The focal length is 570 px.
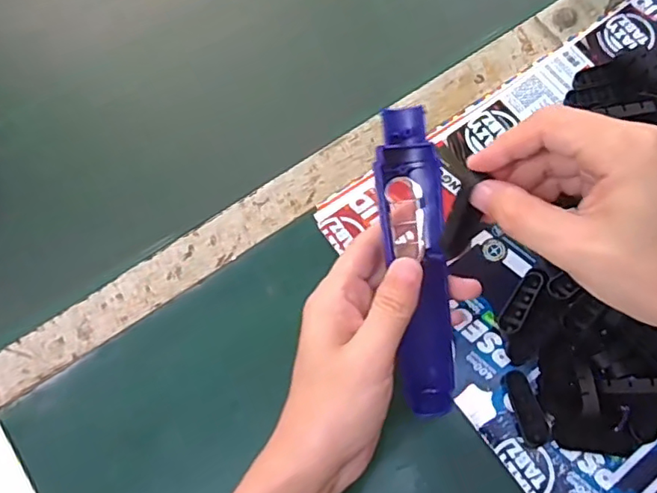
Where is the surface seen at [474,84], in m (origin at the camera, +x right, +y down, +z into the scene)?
(0.121, -0.132, 0.448)

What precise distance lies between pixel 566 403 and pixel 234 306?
0.238 meters

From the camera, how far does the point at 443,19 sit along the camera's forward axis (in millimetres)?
523

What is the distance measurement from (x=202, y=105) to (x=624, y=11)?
1.205 feet

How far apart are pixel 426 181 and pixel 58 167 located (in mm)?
324

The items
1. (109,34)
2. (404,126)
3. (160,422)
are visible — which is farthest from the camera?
(109,34)

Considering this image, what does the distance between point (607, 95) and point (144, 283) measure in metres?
0.373

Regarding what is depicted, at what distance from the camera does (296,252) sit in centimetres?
42.9

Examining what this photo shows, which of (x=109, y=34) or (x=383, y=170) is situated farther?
(x=109, y=34)

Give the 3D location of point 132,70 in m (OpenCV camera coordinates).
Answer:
(-0.159, -0.148, 0.507)

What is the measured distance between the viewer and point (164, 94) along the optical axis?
0.511 meters

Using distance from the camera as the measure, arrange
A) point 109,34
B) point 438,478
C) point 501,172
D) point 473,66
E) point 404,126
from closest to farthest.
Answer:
point 501,172
point 404,126
point 438,478
point 473,66
point 109,34

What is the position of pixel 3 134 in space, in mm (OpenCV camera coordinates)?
(-252, -89, 495)

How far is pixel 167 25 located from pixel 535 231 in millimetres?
391

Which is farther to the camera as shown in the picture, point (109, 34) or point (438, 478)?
point (109, 34)

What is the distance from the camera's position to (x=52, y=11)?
532mm

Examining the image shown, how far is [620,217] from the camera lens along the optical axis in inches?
9.01

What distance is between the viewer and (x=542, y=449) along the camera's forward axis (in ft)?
1.121

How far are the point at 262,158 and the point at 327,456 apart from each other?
323 mm

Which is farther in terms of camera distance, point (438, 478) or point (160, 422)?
point (160, 422)

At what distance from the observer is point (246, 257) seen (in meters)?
0.430

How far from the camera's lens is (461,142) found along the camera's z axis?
42.0cm

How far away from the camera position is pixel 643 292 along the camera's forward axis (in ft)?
0.756
